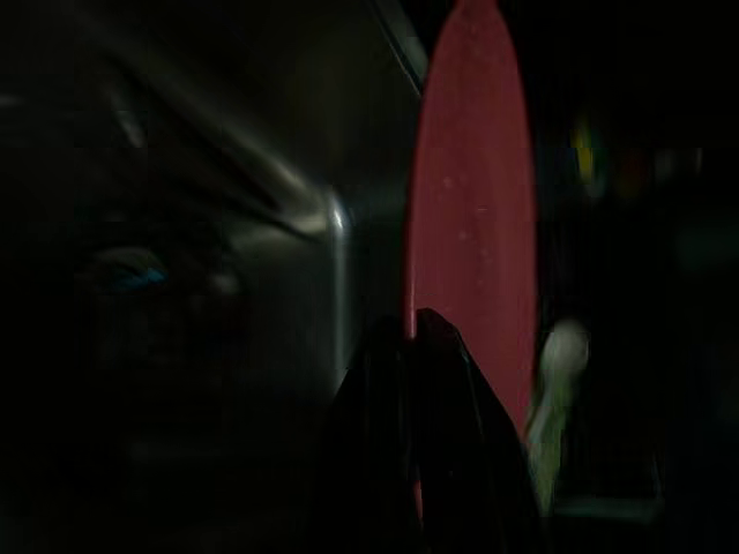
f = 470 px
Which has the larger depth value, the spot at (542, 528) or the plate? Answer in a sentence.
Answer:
The plate is further away.
